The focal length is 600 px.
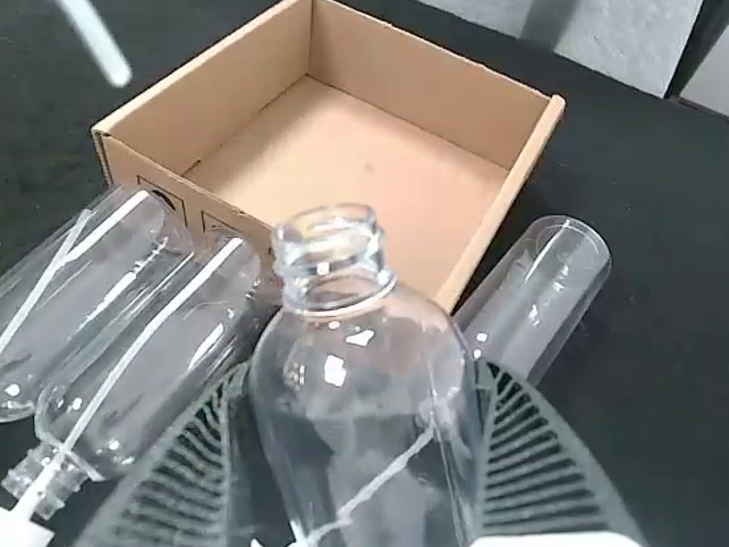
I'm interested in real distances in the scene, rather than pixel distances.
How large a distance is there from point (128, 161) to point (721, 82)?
154.0 centimetres

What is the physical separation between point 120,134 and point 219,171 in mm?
59

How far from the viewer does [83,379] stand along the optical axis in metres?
0.195

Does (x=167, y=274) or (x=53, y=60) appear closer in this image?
(x=167, y=274)

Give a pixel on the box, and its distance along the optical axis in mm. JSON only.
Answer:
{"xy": [338, 144], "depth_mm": 315}

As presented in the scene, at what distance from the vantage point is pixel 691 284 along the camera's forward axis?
0.997 ft

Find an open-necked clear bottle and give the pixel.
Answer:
[357,410]

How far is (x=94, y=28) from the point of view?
13.28 inches

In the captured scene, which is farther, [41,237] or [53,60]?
[53,60]

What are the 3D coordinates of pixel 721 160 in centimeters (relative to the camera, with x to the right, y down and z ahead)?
(21.8, -6.9, 36.7)

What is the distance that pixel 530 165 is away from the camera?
0.846 ft

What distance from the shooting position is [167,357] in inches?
7.91

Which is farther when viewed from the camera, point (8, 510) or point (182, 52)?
point (182, 52)

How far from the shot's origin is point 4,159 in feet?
0.900

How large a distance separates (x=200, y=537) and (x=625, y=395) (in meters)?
0.221

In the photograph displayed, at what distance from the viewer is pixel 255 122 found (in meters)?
0.320

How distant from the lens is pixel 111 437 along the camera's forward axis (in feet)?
0.616

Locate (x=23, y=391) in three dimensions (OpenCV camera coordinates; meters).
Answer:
(-0.107, 0.037, 0.190)

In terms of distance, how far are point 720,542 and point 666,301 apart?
11.2cm
